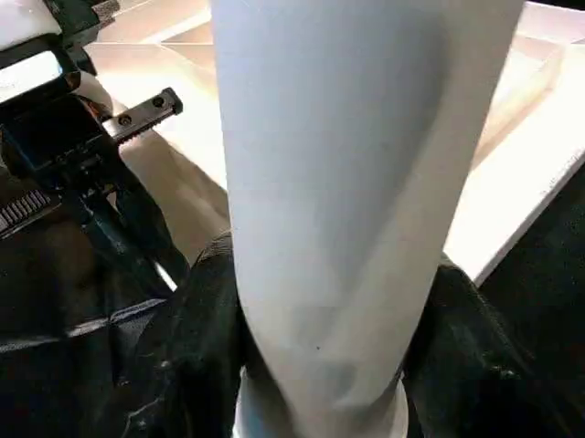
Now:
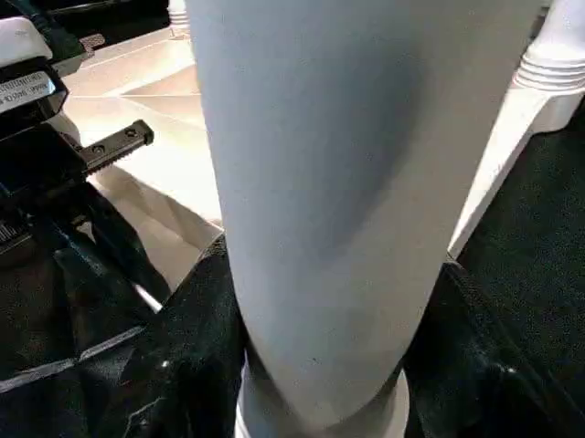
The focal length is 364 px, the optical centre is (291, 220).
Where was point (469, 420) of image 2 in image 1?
on the gripper
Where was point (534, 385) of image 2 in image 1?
on the gripper
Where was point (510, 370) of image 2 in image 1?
on the gripper
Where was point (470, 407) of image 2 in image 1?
on the gripper
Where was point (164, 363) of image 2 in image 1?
on the gripper
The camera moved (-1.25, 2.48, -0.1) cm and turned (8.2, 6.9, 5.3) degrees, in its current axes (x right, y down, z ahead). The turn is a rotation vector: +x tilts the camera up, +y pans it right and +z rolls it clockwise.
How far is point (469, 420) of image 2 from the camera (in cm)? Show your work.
Same point in image 1: it moves with the camera, so can't triangulate
Depth by eye ≈ 6.3 cm
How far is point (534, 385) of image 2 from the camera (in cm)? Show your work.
Same point in image 1: it moves with the camera, so can't triangulate
Depth by eye ≈ 5.5 cm
